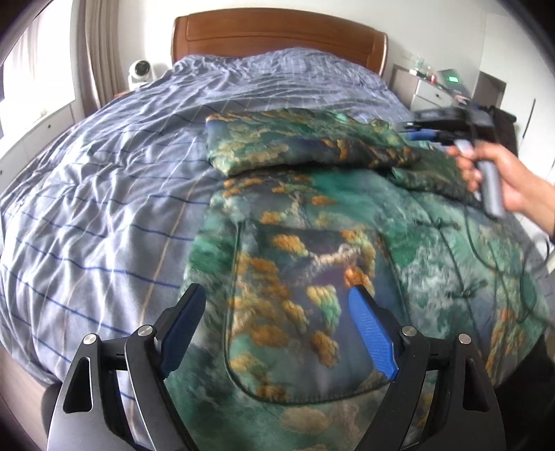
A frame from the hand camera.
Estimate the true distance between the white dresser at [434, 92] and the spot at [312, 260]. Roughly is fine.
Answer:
about 196 centimetres
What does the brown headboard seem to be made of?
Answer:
It seems to be made of wood.
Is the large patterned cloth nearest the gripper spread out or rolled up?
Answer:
It is spread out across the bed.
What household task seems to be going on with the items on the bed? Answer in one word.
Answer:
Folding
